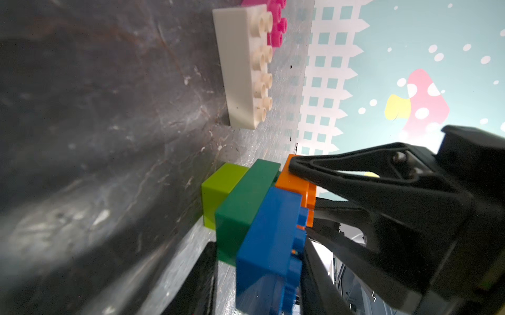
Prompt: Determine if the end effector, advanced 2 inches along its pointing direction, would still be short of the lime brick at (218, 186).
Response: Nope.

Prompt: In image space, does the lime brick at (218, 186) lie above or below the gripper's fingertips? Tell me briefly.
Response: In the shot, the lime brick at (218, 186) is above the gripper's fingertips.

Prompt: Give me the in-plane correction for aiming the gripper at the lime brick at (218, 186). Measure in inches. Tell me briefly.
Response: 0.9 inches left and 0.9 inches up to line up with the lime brick at (218, 186).

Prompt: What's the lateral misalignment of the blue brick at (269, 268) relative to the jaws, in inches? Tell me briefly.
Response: Should be 0.2 inches right.

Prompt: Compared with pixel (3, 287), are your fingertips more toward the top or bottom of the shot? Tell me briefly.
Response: The fingertips are nearer the top of the shot than pixel (3, 287).

